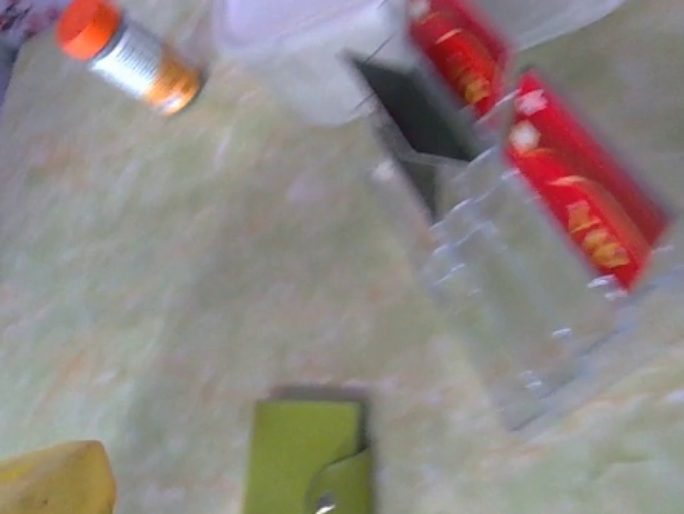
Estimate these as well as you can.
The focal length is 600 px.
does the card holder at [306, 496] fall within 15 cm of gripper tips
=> no
